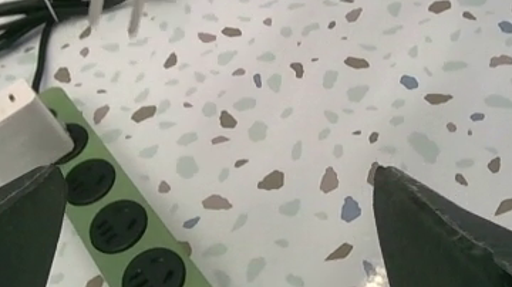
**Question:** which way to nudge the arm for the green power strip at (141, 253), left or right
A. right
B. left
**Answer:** B

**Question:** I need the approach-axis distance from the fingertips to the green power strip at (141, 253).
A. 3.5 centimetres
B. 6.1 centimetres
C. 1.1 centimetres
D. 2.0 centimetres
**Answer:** B

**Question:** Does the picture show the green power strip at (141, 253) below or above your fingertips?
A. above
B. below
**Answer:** B

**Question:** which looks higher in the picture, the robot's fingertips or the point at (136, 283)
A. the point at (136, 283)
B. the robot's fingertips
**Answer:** B

